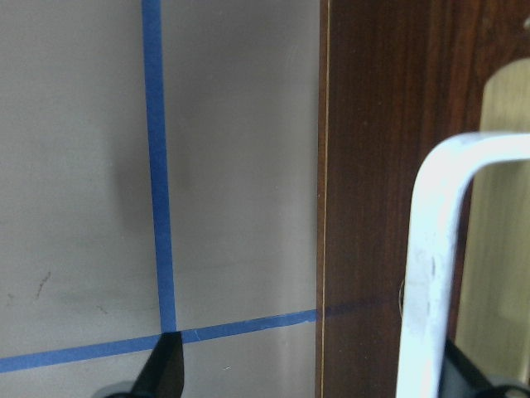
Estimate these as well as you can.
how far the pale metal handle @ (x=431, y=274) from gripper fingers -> The fingertips are 2.4 inches from the pale metal handle @ (x=431, y=274).
